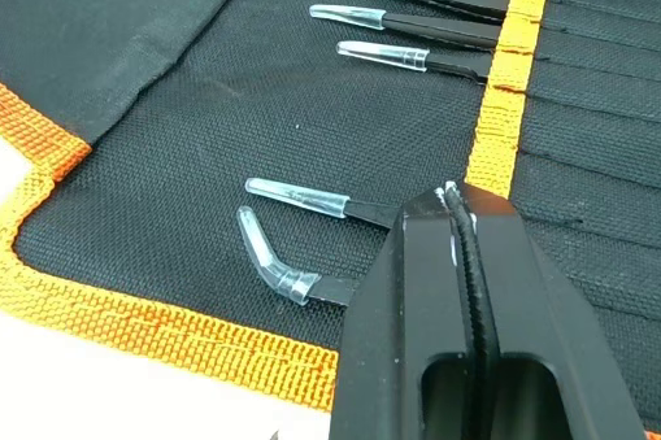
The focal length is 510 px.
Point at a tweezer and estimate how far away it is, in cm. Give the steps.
Location: (468, 34)
Edge pixels: (309, 11), (498, 38)
Apparent size = sqrt((498 - 309)^2 + (38 - 11)^2) = 191 px
Real size ≈ 5.6 cm
Depth = focal length * real size / apparent size = 510 * 5.6 / 191 = 15.0 cm
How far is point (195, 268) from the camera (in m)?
0.104
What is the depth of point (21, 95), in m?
0.129
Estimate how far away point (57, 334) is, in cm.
9.7
